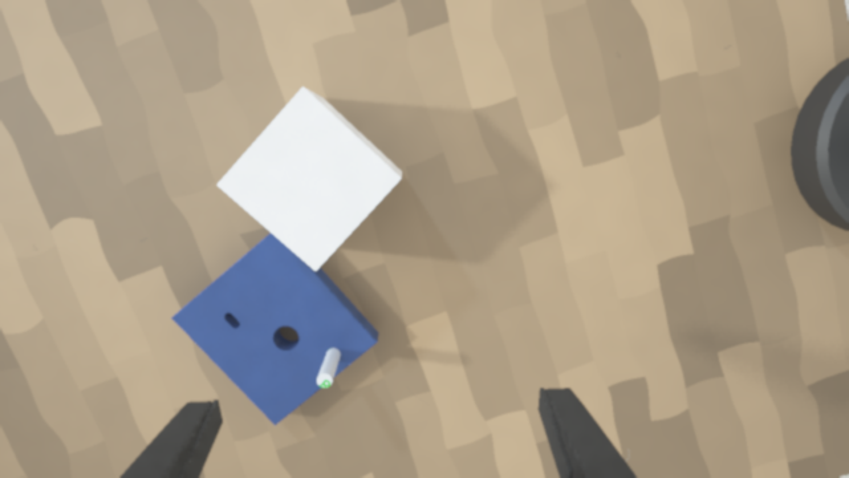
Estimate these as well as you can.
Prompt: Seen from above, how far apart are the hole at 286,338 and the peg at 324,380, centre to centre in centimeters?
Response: 2 centimeters

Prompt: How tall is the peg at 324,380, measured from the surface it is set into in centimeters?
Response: 3 centimeters

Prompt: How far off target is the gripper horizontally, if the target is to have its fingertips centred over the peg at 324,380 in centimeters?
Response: 4 centimeters

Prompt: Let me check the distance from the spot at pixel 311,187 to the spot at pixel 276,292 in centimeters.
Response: 7 centimeters

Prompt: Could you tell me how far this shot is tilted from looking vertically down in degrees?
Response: 10°

